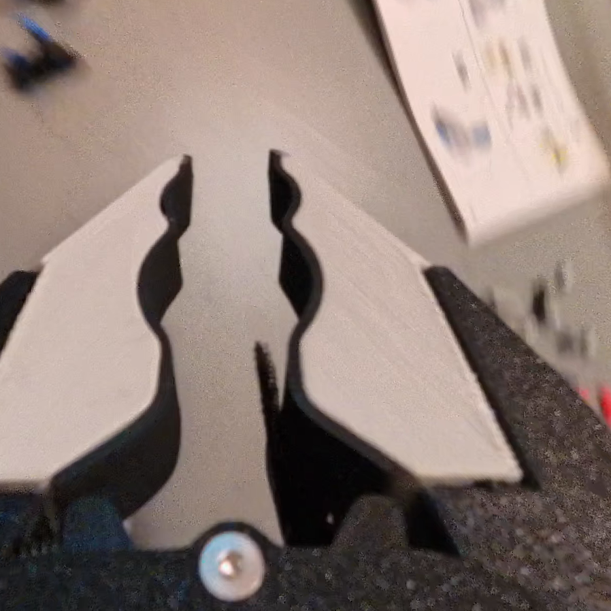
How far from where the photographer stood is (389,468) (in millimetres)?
70

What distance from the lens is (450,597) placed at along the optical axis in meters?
0.056

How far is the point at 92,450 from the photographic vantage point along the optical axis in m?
0.067

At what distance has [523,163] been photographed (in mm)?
299

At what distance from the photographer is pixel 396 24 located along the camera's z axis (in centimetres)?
26.1

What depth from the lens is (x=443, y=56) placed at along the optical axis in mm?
277

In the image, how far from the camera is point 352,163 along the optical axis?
246mm

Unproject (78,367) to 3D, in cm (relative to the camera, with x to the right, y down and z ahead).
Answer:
(-3.2, 0.8, 7.5)

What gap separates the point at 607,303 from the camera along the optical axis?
12.34 inches

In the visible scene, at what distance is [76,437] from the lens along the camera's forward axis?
0.068 meters
